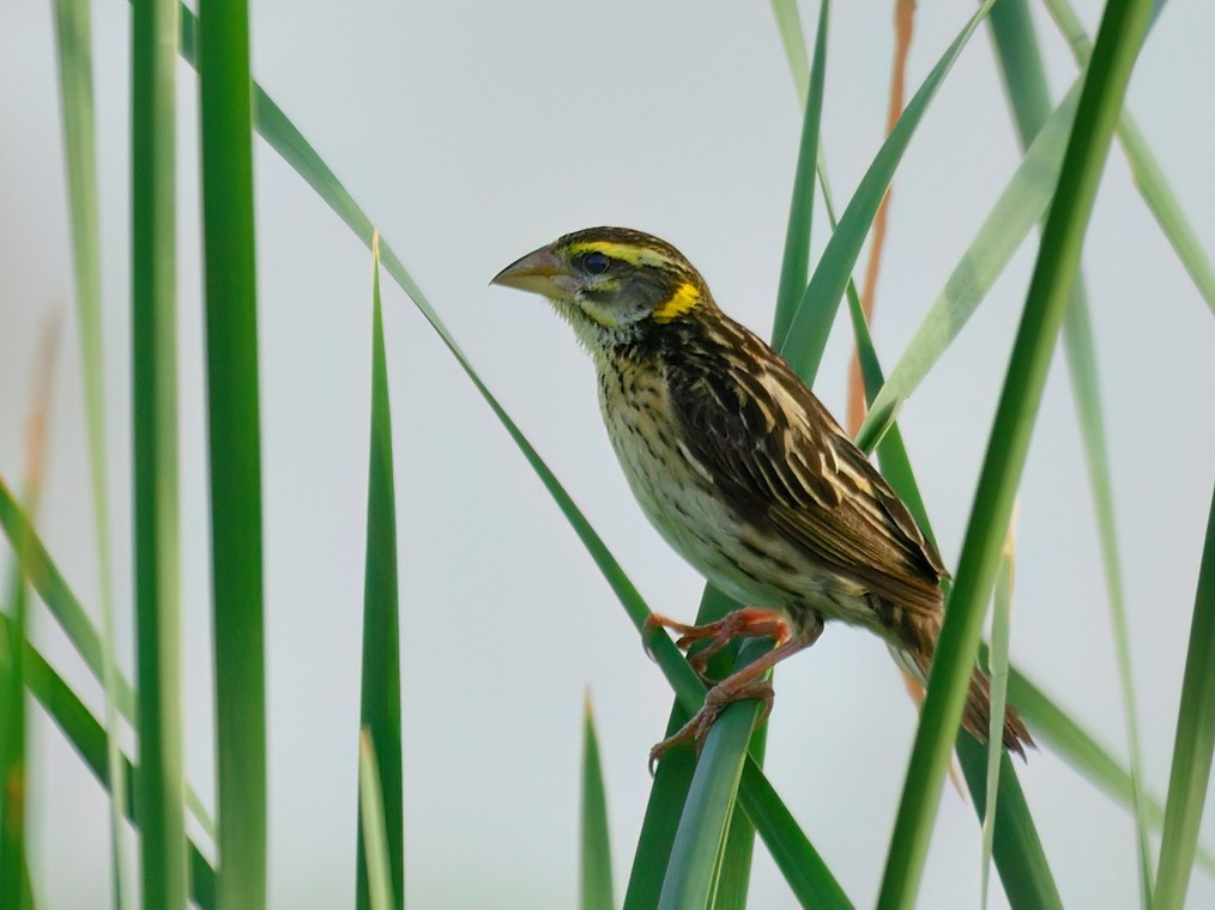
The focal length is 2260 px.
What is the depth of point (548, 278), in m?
0.451
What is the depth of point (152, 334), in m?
0.273
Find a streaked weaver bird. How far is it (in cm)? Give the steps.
Location: (741, 469)
Endpoints: (564, 237), (1021, 753)
Size in pixels = sqrt((1021 - 564)^2 + (753 - 237)^2) = 689 px
Physical size: about 13.0 cm
Distance = focal length * physical size / size in pixels = 2260 * 13.0 / 689 = 42.6 cm
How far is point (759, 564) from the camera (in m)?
0.417
